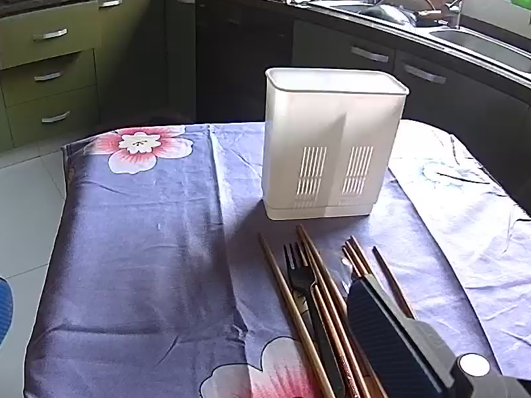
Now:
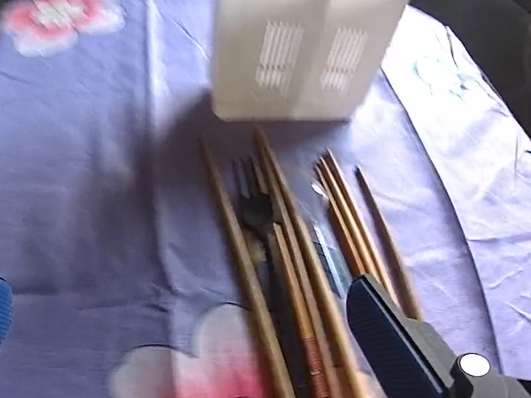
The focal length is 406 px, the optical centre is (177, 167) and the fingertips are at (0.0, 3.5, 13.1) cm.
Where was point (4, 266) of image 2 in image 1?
[119, 317]
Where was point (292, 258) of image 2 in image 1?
[327, 306]
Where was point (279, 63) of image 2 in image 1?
[312, 177]
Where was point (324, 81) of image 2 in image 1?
[344, 186]
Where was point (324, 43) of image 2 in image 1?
[343, 158]
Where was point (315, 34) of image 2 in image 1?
[336, 153]
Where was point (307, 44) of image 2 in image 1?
[331, 161]
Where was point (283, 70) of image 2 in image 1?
[315, 182]
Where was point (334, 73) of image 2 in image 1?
[351, 180]
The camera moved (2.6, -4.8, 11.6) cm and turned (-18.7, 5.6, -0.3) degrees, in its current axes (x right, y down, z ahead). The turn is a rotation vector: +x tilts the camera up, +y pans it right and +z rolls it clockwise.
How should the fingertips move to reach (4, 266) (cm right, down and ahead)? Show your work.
In image 1: (119, 317)
Lens distortion: noticeable, but triangulation still works here
Corrected for the turn = (119, 317) rotated by (18.7, -5.6, 0.3) degrees = (82, 179)
Parallax in y = 179 - 266 = -87 px
Pixels from centre = 179 - 167 = 12 px
Depth = (focal length * move down - pixels from centre * move ahead) / parallax = (406 * (-4.8) - 12 * 11.6) / (-87) = (-1948.8 - 139.2) / (-87) = -2088 / (-87) = 24.0 cm
Right of the camera ~ -11.2 cm
Down from the camera ~ 6.4 cm
From the fingertips = (right, down, depth) - fingertips = (-11.2, 6.4, 24.0) - (0.0, 3.5, 13.1) = (-11.2, 2.9, 10.9) cm
Between the fingers? no
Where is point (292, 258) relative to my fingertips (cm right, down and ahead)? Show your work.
In image 1: (327, 306)
Lens distortion: too large to triangulate
Estimated depth ~ 25.6 cm
Right of the camera ~ 7.5 cm
Down from the camera ~ 6.0 cm
From the fingertips = (right, down, depth) - fingertips = (7.5, 6.0, 25.6) - (0.0, 3.5, 13.1) = (7.5, 2.5, 12.5) cm
Between the fingers? no
